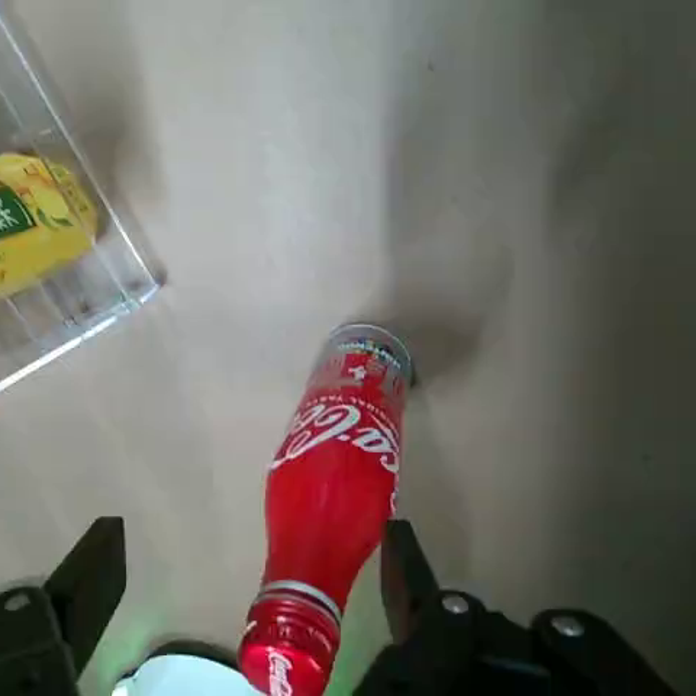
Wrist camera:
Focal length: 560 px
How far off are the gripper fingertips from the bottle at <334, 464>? Looks like 59 millimeters.
